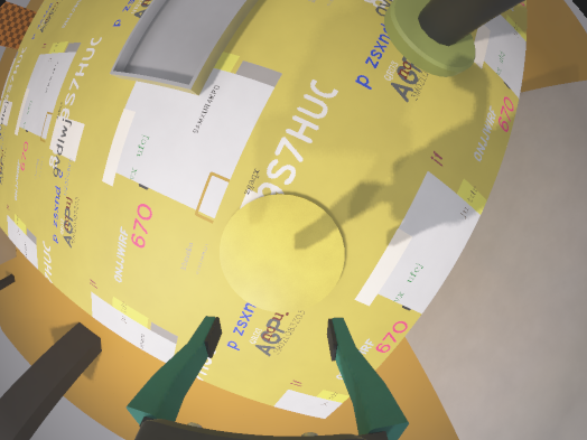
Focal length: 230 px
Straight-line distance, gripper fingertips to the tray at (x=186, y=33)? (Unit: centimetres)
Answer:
25.1
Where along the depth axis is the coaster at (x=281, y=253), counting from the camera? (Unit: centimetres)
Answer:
19.0
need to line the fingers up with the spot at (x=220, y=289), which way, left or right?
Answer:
left
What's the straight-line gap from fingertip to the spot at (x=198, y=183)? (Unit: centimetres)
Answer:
12.8
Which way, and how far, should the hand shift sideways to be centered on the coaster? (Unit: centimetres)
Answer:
right by 0.2
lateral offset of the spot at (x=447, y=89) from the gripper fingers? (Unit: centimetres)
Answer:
right by 15.0
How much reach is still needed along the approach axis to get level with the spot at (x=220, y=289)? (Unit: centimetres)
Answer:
7.3
